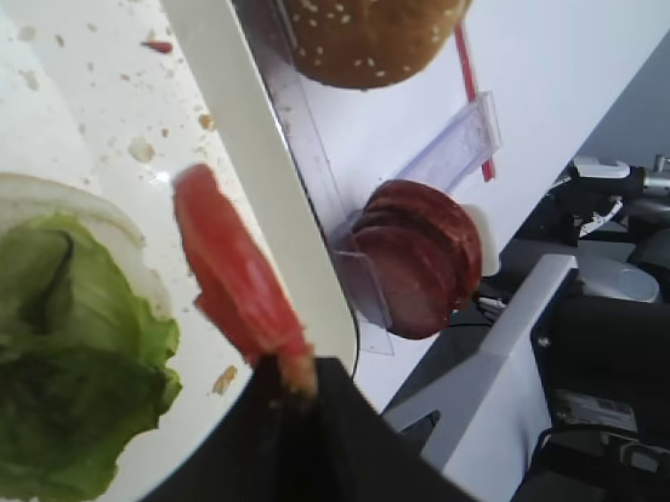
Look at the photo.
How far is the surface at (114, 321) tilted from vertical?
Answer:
66 deg
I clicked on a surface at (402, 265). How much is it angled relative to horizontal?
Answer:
80 deg
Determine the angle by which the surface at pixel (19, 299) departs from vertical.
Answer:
53 deg
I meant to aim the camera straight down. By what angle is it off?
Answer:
50 deg
